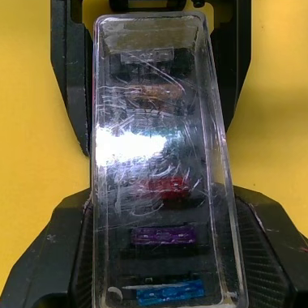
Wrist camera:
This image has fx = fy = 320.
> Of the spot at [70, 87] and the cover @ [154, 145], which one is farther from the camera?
The spot at [70, 87]
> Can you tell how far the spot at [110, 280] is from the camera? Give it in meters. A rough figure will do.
0.08 m
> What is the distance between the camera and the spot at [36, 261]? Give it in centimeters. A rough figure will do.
6 cm
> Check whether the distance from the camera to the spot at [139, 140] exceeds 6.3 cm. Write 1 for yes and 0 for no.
1
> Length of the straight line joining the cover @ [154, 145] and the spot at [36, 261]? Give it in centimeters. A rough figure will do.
5 cm
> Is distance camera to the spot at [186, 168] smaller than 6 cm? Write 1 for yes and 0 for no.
0
